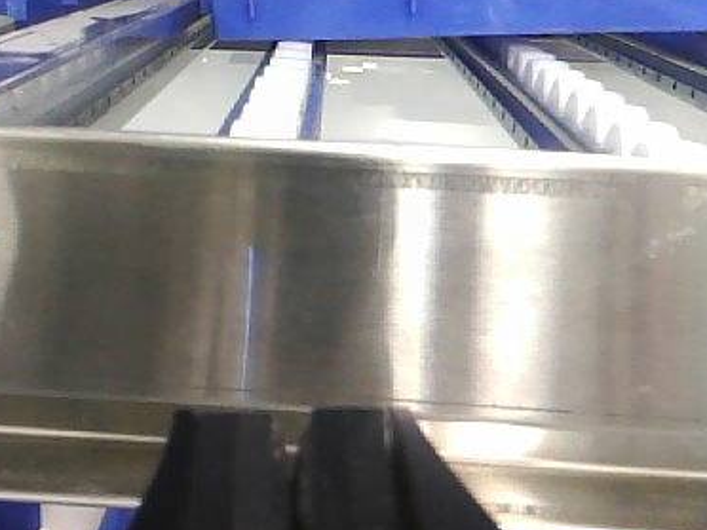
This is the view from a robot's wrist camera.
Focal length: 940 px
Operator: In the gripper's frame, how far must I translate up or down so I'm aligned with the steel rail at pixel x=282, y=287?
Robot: Down 0.021 meters
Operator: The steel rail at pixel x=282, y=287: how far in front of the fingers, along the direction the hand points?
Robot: 0.093 meters
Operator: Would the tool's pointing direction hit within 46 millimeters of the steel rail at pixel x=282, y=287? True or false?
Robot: True
